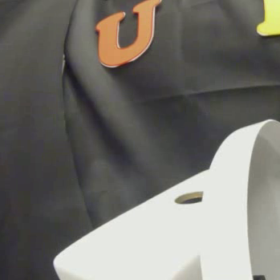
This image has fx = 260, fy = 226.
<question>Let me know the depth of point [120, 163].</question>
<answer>114.2 cm.</answer>
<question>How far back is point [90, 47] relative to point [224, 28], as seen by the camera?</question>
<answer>35.9 cm.</answer>
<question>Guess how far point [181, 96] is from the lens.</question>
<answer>95.4 cm.</answer>
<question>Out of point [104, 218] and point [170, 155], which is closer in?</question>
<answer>Point [170, 155].</answer>
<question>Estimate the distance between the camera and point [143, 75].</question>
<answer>105.6 cm.</answer>
